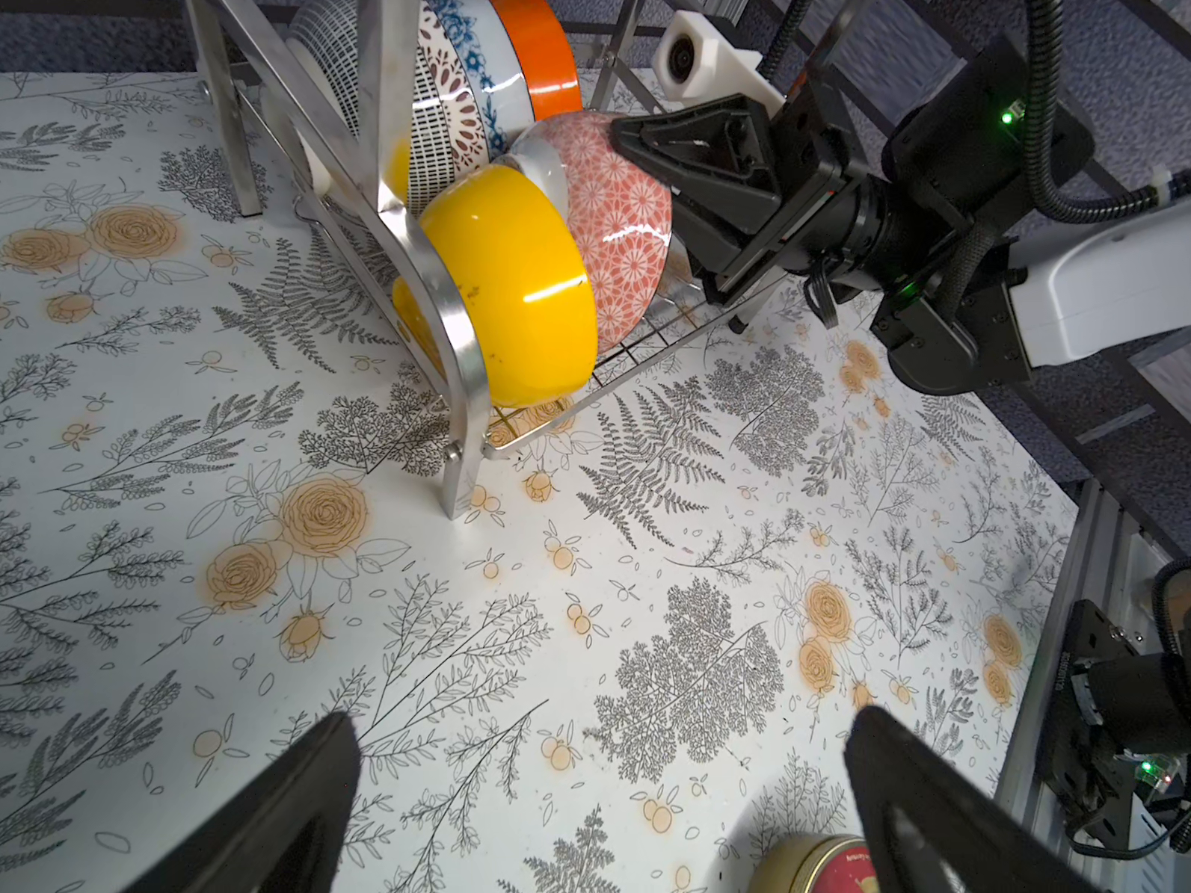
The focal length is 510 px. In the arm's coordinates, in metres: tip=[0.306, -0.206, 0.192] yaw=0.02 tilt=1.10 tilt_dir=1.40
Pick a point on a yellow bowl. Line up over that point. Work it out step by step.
Yellow bowl: pixel (493, 226)
Spot straight below the gripper: (461, 779)
Error right in the image ~ -0.034 m, ignoring height (the point only appears right of the landing spot because of the viewpoint)
Error up in the image ~ 0.178 m
Image right, in the arm's axes = (cos(yaw), sin(yaw)) = (cos(0.02), sin(0.02)) = (1.000, 0.020)
Image up, in the arm's axes = (-sin(yaw), cos(yaw)) = (-0.020, 1.000)
Move = error right * image right + error up * image up = -0.034 * (1.000, 0.020) + 0.178 * (-0.020, 1.000) = (-0.038, 0.177) m
New position = tip + move = (0.306, -0.206) + (-0.038, 0.177) = (0.268, -0.029) m
Distance to move = sqrt((-0.038)**2 + 0.177**2) = 0.181 m
Lined up already (within 0.02 m)? 0.181 >= 0.02, so no
